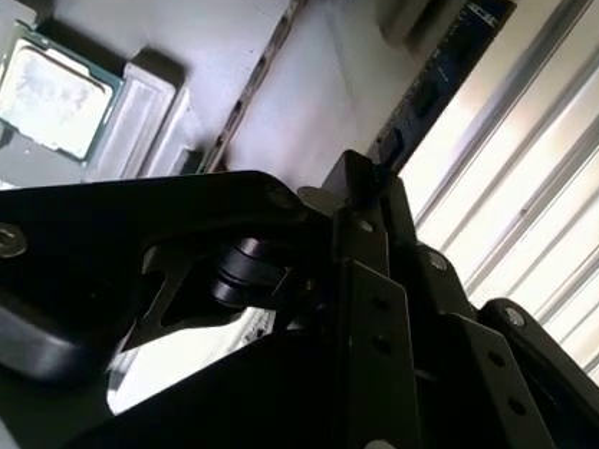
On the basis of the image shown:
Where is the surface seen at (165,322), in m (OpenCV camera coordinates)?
(-0.023, 0.017, 0.101)

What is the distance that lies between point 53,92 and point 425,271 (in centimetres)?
14.2

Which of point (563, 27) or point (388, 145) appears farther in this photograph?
point (563, 27)

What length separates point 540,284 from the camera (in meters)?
0.243

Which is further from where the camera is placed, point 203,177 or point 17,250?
point 203,177

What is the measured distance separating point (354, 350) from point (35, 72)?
161mm

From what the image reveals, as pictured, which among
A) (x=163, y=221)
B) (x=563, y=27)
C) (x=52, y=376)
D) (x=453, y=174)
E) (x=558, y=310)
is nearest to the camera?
(x=52, y=376)

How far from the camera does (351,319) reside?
0.274ft

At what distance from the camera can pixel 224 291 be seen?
0.357 feet

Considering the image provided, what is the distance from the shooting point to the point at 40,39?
186 mm

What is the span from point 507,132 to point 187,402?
0.576 feet

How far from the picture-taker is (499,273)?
242mm

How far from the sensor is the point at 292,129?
8.13 inches

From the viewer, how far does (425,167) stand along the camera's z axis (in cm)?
21.8

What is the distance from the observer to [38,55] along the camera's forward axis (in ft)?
0.613

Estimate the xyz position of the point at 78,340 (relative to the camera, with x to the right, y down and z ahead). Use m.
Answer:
(-0.026, 0.014, 0.070)

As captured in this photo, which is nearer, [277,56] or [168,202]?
[168,202]

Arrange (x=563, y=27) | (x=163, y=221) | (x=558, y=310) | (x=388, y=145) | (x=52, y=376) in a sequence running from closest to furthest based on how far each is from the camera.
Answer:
(x=52, y=376) → (x=163, y=221) → (x=388, y=145) → (x=563, y=27) → (x=558, y=310)

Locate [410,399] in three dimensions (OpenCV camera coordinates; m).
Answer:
(0.014, 0.023, 0.073)

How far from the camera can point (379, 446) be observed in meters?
0.064

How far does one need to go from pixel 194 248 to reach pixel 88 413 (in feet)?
0.117

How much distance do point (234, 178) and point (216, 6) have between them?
0.319 feet

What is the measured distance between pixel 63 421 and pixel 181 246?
3.6 centimetres
